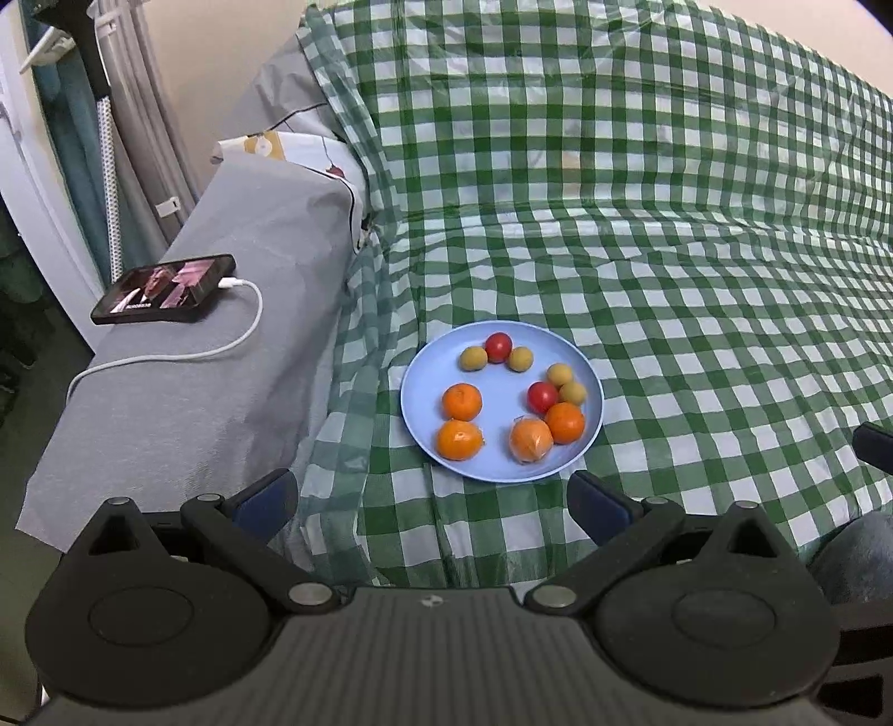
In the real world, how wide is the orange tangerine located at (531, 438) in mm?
It's about 37 mm across.
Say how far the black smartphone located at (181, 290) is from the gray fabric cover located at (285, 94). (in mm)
Estimated: 434 mm.
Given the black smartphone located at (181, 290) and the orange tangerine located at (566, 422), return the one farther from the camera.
The orange tangerine is the farther one.
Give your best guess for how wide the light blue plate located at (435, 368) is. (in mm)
I'd put it at 192 mm.
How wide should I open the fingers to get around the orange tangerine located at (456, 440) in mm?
Close to 40 mm.
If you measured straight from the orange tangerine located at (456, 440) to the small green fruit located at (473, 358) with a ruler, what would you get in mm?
~105 mm
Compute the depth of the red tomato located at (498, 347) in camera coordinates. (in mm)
That's 425 mm.
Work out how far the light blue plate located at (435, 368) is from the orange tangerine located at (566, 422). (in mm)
Roughly 145 mm.
